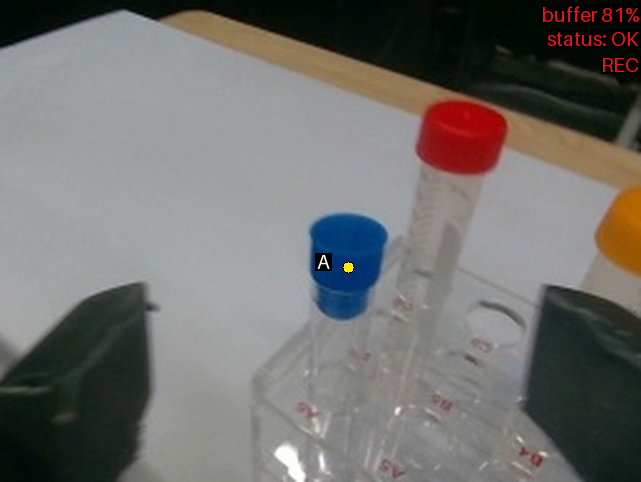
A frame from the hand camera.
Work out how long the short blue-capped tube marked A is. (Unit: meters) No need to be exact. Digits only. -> 0.02
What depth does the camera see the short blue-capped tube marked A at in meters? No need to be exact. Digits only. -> 0.11
